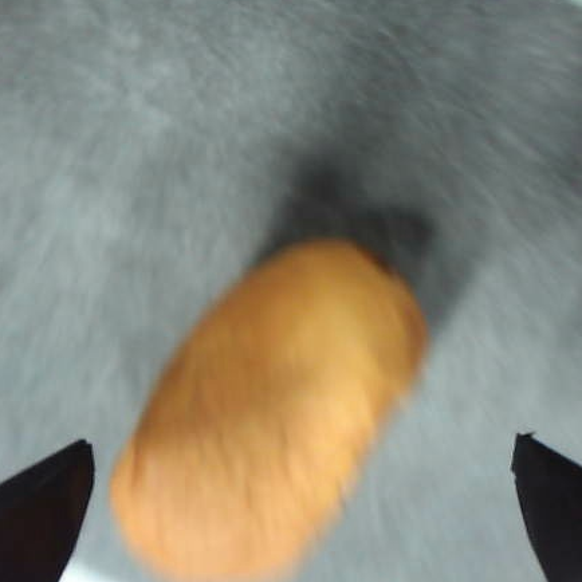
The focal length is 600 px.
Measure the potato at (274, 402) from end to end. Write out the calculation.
Physical span ≈ 8.8 cm
Edges: (169, 580), (364, 251)
Span in pixels = √((364 − 169)² + (580 − 251)²) = 382 px
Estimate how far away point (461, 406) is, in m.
0.166
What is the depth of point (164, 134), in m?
0.154
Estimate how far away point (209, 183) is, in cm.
15.6
